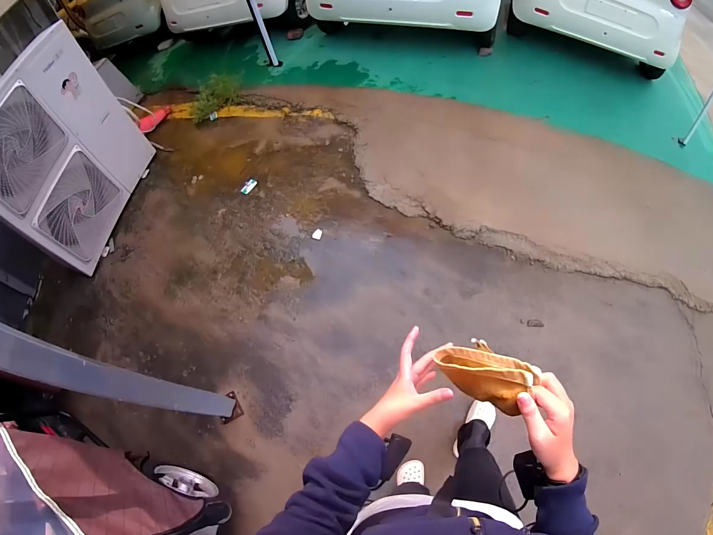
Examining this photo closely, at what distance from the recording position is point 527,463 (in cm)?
38.2

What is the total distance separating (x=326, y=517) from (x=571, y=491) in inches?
11.80

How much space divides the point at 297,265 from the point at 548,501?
143.8 cm

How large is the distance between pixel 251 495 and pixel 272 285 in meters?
0.92

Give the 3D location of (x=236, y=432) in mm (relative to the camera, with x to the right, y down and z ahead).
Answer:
(-527, 692, 1402)

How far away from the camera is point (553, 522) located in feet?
1.02

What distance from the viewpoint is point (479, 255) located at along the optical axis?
1.54m

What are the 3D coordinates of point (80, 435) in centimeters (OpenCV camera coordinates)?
(-125.6, 71.1, 116.8)

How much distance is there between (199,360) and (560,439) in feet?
5.03

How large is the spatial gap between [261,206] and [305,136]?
489 mm

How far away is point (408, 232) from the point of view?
5.354 feet

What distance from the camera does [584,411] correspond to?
1171 mm

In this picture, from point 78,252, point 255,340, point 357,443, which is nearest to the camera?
point 357,443

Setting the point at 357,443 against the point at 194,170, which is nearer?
the point at 357,443

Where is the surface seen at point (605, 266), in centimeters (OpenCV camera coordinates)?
(113.6, -1.9, 141.4)

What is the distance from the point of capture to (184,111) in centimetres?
222.2

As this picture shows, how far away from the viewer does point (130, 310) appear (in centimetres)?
170.0

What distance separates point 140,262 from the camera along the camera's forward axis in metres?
1.82

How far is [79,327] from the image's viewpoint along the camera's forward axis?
167.1 cm

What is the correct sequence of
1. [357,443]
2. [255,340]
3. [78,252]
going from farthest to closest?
[78,252]
[255,340]
[357,443]

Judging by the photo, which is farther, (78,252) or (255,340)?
(78,252)

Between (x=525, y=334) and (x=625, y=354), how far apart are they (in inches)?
19.39
